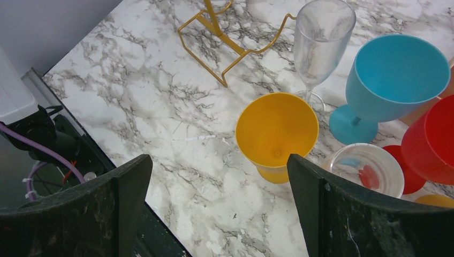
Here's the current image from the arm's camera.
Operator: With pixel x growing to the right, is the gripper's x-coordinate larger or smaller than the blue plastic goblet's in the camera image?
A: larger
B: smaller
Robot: B
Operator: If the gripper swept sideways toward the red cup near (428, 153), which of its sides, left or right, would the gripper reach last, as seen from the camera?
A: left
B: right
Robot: B
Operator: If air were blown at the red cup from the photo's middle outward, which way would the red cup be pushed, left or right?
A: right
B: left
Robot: A
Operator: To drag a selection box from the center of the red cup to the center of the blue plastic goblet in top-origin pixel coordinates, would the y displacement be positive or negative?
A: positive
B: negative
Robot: B
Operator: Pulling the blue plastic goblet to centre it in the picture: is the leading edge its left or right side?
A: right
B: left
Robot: B
